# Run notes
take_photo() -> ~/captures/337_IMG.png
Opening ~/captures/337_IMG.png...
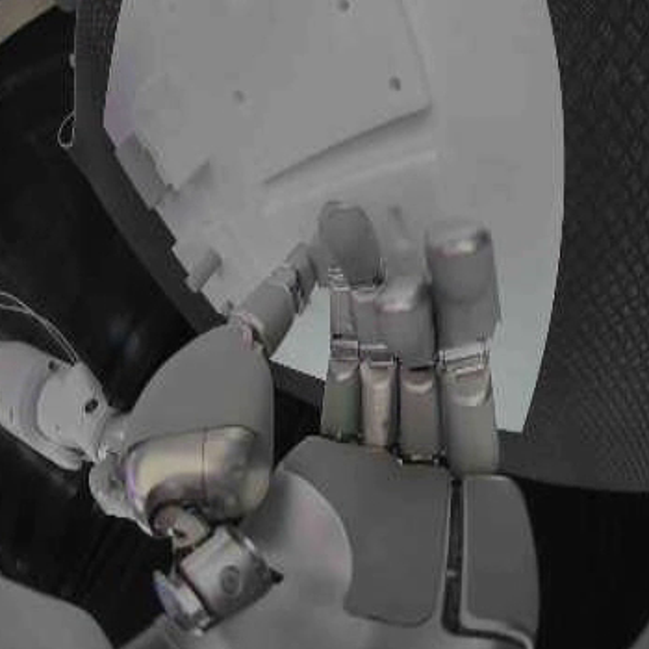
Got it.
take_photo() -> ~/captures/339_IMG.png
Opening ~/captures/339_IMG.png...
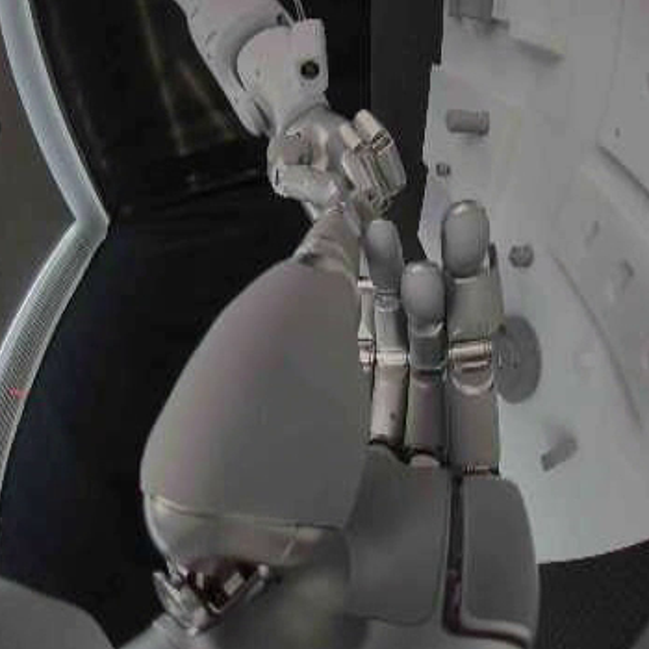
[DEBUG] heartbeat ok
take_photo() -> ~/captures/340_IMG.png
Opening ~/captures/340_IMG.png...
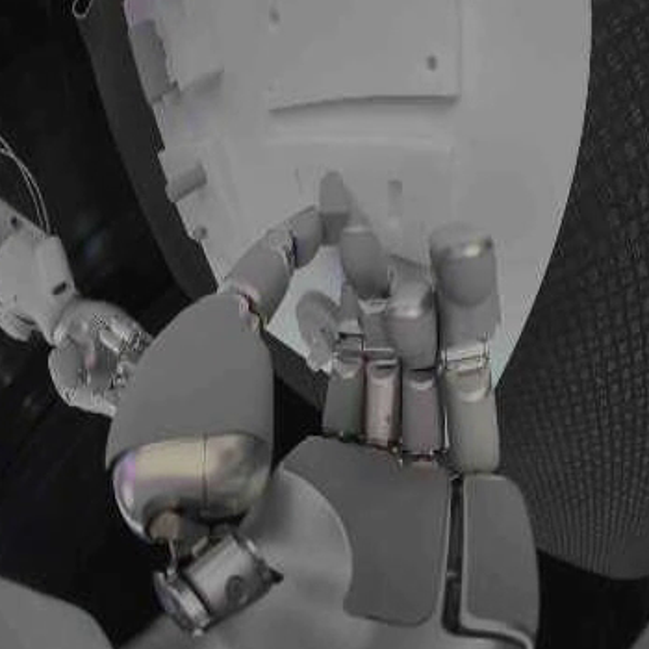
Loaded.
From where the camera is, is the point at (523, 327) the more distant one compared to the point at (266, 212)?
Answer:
No
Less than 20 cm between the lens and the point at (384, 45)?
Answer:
Yes
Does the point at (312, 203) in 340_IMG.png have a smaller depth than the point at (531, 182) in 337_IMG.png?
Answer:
No
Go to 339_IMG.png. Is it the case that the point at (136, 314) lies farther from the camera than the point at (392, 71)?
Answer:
Yes
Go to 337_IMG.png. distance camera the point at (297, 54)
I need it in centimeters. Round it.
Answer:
8 cm
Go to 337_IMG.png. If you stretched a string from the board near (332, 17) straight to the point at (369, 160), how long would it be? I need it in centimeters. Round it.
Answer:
6 cm
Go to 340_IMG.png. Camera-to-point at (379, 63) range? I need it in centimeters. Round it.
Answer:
8 cm
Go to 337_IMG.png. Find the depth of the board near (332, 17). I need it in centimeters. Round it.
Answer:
6 cm
